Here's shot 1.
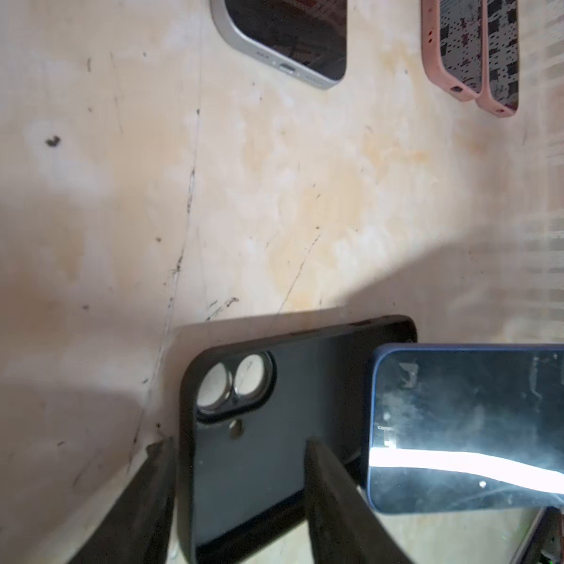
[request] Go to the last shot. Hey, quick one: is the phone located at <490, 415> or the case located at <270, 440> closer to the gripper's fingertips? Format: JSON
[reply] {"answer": "case"}
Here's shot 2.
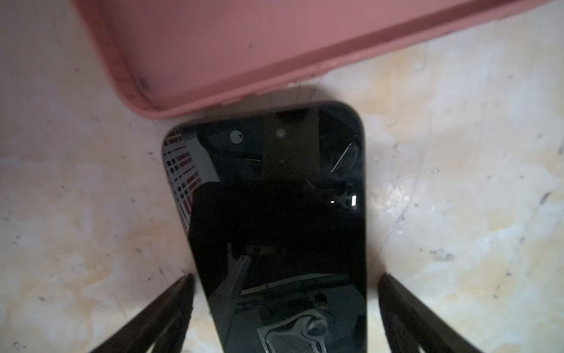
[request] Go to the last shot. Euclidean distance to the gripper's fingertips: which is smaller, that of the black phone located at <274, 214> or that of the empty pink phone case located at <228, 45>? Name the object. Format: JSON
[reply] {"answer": "black phone"}
